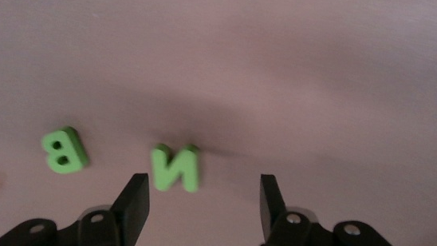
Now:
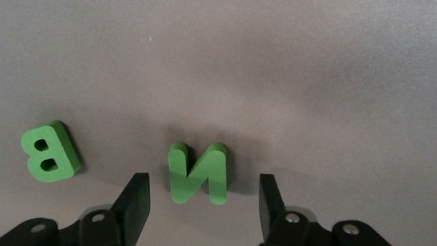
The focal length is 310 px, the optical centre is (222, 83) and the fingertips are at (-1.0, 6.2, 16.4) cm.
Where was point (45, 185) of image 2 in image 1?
[60, 176]
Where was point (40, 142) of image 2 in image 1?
[56, 143]
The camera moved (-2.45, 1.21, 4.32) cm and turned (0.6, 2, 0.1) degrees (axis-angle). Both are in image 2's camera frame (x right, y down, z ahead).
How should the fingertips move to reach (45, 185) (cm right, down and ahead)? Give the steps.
In image 1: (60, 176)
Lens distortion: small
Corrected for the turn = (60, 176) rotated by (-0.6, -2, -0.1) degrees = (46, 182)
Parallax in y = 182 − 185 = -3 px, too small to triangulate
Depth by eye ≈ 17.8 cm
Right of the camera = (x − centre x) × depth / focal length = (45 − 222) × 17.8 / 310 = -10.2 cm
Down from the camera = (y − centre y) × depth / focal length = (185 − 83) × 17.8 / 310 = 5.9 cm
Offset = (right, down, depth) − fingertips = (-10.2, 5.9, 17.8) − (-1.0, 6.2, 16.4) = (-9.2, -0.3, 1.4) cm
Between the fingers? no
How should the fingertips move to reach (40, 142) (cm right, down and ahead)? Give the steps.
In image 1: (56, 143)
Lens distortion: small
Corrected for the turn = (56, 143) rotated by (-0.6, -2, -0.1) degrees = (42, 148)
Parallax in y = 148 − 142 = 6 px, too small to triangulate
Depth by eye ≈ 16.5 cm
Right of the camera = (x − centre x) × depth / focal length = (40 − 222) × 16.5 / 310 = -9.7 cm
Down from the camera = (y − centre y) × depth / focal length = (142 − 83) × 16.5 / 310 = 3.1 cm
Offset = (right, down, depth) − fingertips = (-9.7, 3.1, 16.5) − (-1.0, 6.2, 16.4) = (-8.7, -3.1, 0.1) cm
Between the fingers? no
